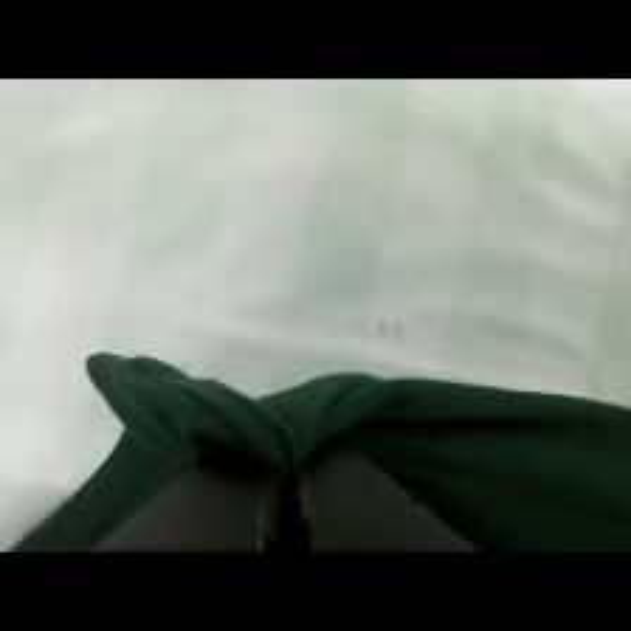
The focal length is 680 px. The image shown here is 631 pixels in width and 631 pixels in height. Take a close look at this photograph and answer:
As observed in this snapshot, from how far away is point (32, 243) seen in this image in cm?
29.9

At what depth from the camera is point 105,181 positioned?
30.5 centimetres

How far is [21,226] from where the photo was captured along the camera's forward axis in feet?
0.981

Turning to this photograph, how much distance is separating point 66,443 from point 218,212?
0.124 metres

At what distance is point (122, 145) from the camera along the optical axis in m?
0.306

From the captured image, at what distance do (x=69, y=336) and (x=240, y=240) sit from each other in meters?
0.088

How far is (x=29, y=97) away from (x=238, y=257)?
0.382 feet

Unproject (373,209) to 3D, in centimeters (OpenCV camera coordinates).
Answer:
(3.8, -5.6, 32.2)

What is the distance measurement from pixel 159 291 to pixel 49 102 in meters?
0.097

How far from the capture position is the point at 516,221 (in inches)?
13.10

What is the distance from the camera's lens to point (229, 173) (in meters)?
0.313

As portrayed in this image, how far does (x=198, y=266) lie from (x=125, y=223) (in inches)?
1.48

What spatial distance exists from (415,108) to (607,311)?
0.456 feet

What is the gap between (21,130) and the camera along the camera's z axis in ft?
0.985

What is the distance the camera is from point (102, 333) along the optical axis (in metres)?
0.302

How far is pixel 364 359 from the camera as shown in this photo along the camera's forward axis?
0.319m

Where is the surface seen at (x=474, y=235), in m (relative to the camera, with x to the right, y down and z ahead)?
(0.088, -0.045, 0.329)

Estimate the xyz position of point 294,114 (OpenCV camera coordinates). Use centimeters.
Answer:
(0.0, -10.0, 31.8)
